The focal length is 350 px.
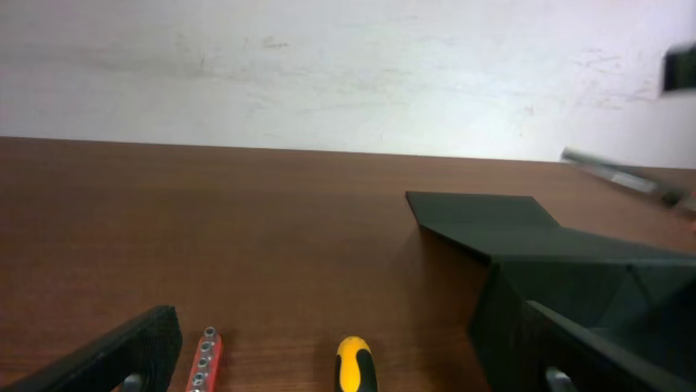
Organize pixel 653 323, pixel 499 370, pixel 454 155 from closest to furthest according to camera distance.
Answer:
1. pixel 499 370
2. pixel 653 323
3. pixel 454 155

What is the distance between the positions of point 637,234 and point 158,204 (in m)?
0.645

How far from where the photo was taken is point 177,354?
0.314 ft

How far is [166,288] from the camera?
32.4cm

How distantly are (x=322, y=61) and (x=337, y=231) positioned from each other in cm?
28.9

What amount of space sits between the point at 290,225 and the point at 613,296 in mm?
329

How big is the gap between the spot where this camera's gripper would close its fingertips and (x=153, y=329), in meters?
0.047

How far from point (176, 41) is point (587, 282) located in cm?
59.2

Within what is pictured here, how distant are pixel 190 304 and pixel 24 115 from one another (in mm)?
489

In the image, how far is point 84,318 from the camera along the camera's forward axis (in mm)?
286

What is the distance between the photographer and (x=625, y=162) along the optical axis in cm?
72.2

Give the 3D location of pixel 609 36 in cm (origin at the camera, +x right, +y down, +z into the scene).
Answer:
(43.6, -26.9, 58.5)

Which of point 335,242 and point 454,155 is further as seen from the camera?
point 454,155

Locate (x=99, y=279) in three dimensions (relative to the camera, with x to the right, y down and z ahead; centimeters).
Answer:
(-23.2, 7.6, 32.4)

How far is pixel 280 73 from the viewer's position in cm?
56.0

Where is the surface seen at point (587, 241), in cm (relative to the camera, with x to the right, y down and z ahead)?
(24.7, 4.6, 36.3)

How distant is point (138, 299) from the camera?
308mm

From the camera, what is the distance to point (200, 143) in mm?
604

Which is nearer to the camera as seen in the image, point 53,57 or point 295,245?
point 295,245

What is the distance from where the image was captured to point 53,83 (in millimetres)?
528

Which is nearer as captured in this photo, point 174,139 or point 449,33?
point 449,33

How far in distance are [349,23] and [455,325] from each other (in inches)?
17.55

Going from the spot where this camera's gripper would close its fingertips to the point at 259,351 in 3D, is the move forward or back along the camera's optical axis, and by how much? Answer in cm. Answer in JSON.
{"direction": "forward", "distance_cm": 18.2}

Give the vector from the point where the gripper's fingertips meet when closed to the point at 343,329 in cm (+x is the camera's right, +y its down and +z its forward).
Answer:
(-0.5, 8.0, 20.9)

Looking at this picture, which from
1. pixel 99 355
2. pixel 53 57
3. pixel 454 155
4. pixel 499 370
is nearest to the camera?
pixel 99 355

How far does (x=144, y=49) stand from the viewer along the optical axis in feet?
1.708

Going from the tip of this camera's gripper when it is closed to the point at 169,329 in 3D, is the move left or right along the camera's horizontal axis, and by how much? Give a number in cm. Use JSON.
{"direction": "left", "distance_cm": 4.6}
